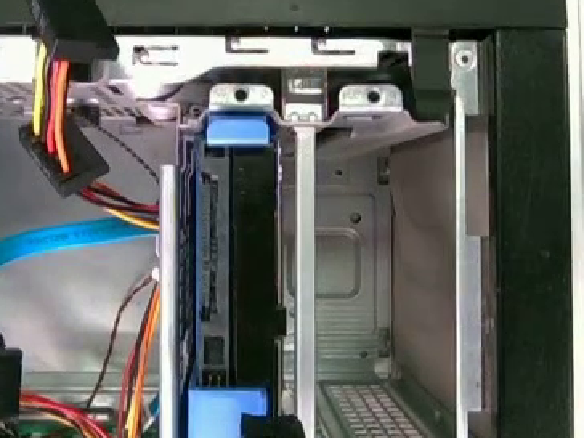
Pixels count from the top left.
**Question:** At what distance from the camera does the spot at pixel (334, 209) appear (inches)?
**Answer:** 13.0

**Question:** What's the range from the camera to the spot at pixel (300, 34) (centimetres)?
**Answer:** 16.2

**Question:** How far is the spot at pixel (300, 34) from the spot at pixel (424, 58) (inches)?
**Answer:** 1.3

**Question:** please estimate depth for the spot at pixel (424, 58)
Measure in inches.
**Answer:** 6.4

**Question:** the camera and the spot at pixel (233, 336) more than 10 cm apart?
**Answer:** Yes.

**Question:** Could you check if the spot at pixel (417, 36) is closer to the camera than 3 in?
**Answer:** No.

